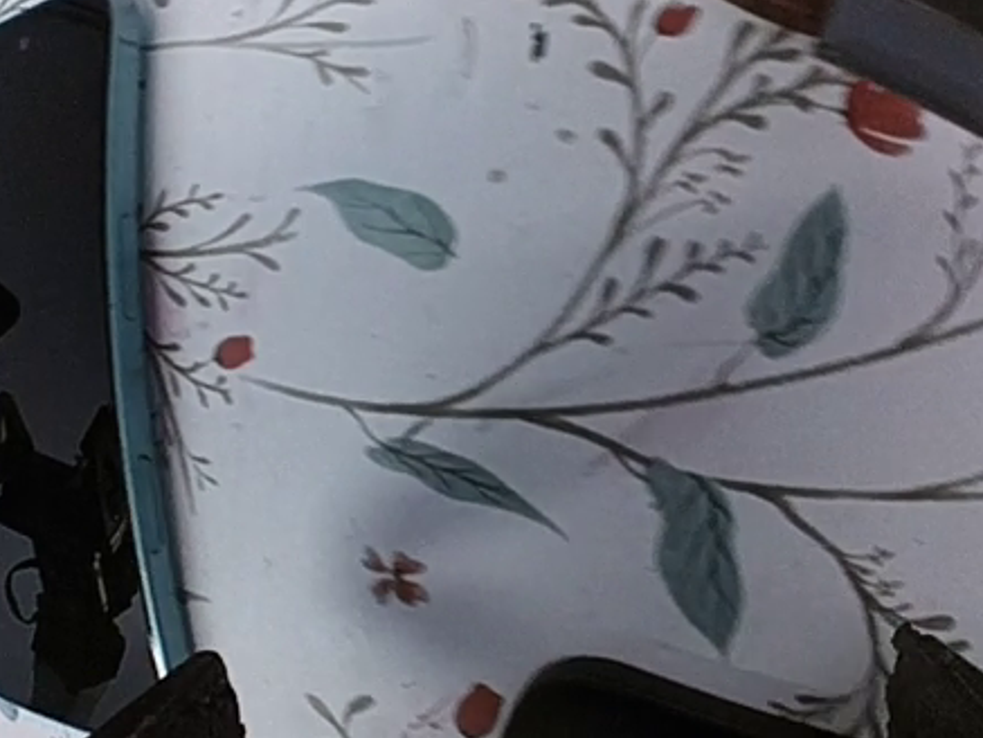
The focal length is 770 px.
Q: Could you tell me how far to the left or right the black phone at (28, 169) is from the fingers? A rough figure will do. Don't use digits.
A: Left by one hundred millimetres.
Q: Please estimate how far the black phone at (28, 169) lies ahead of the gripper tips along its pointing axis. A rough figure will do. Don't use digits.
A: Fifty-seven millimetres.
